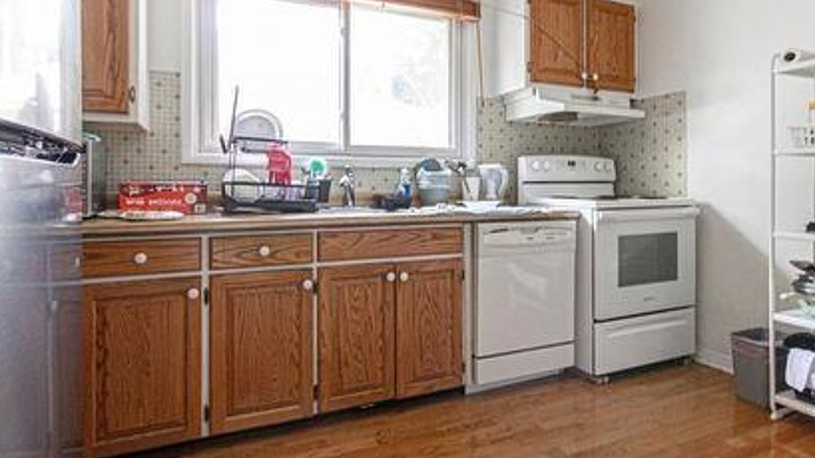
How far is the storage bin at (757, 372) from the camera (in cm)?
194.0
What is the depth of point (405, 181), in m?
2.388
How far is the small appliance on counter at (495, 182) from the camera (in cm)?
257.8
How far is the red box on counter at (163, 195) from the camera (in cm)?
177.9
